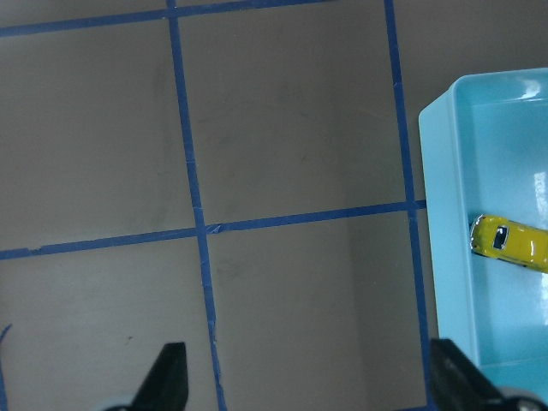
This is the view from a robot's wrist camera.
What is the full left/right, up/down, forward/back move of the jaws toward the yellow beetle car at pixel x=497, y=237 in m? 0.220 m right, 0.001 m up and 0.255 m forward to get there.
